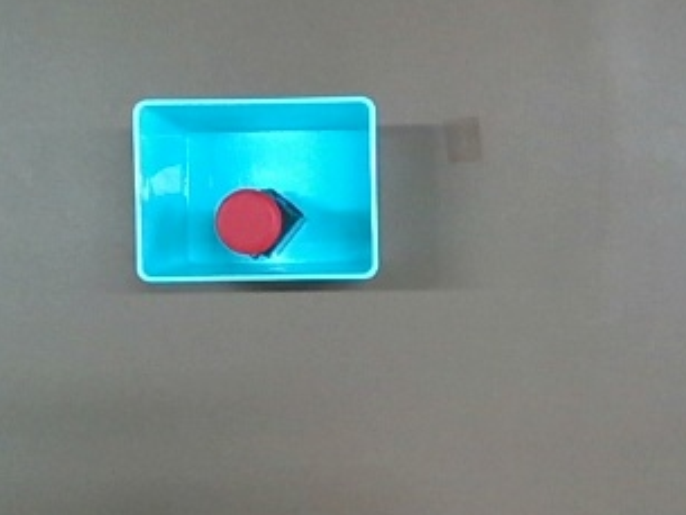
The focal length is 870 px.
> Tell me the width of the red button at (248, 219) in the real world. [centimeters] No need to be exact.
4
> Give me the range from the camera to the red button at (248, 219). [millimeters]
508
